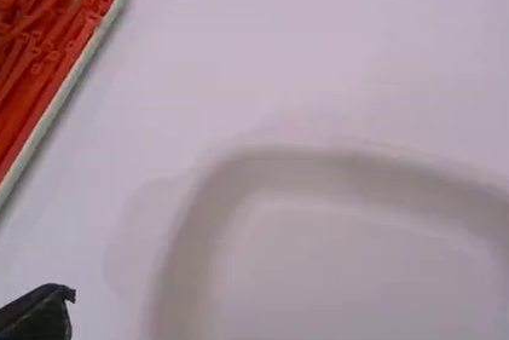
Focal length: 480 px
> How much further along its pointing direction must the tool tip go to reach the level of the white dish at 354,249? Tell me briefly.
That'd be 135 mm.
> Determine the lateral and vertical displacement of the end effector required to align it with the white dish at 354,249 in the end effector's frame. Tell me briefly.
Move 31 mm right and 96 mm down.
